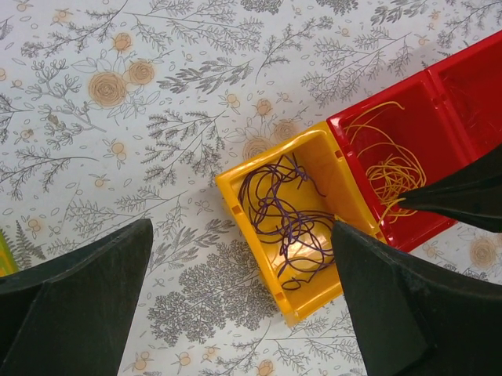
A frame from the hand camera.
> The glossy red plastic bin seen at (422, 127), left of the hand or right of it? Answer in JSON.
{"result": "right"}
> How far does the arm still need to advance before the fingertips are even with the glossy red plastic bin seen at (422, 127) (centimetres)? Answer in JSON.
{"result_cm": 18.6}
